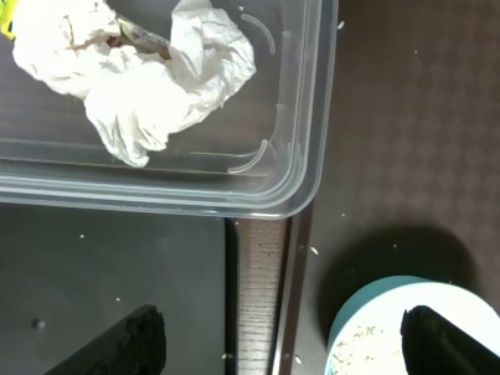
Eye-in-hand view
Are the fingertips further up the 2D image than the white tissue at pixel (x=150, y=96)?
no
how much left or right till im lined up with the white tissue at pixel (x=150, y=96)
left by 6.4 centimetres
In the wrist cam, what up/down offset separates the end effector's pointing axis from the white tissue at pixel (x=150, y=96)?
up by 2.4 centimetres
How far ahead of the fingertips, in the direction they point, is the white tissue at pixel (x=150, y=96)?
12.4 centimetres
